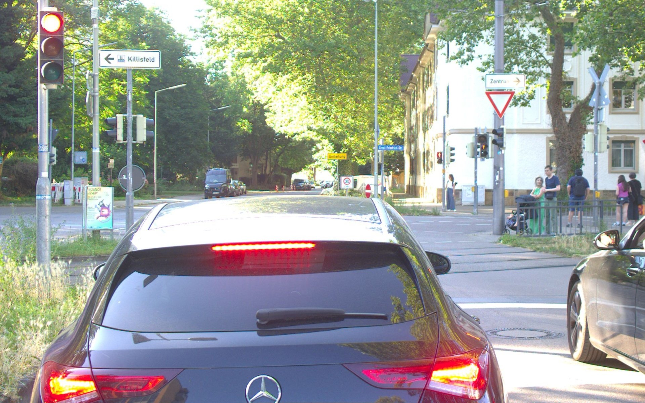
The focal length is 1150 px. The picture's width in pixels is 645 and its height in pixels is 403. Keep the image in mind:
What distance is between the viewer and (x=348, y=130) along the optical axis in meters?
62.7

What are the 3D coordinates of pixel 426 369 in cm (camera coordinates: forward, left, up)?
(371, -34, -55)

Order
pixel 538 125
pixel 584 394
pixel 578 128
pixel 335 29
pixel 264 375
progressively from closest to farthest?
pixel 264 375
pixel 584 394
pixel 578 128
pixel 538 125
pixel 335 29

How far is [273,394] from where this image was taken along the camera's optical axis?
11.9ft

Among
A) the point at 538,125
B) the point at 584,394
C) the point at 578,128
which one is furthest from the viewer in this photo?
the point at 538,125

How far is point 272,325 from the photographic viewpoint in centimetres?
376

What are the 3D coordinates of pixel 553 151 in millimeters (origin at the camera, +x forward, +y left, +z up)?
(58181, -11776, 2323)

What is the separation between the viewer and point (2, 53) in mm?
59602

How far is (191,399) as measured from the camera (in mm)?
3613

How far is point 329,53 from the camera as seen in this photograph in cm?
6108

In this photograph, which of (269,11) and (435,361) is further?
(269,11)

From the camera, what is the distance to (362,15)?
63394 mm

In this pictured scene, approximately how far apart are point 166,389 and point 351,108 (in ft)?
236

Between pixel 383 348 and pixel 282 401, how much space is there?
1.29ft

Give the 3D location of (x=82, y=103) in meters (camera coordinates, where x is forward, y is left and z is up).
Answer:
(65.92, 13.63, 5.32)

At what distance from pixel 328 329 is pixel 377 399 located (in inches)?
11.8

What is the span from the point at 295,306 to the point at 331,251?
0.29m

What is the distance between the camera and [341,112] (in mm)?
63496

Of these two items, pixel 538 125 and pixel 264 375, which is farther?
pixel 538 125

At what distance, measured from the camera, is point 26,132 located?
2359 inches

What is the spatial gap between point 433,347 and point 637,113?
185 ft

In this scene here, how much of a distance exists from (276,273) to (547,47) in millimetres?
45324
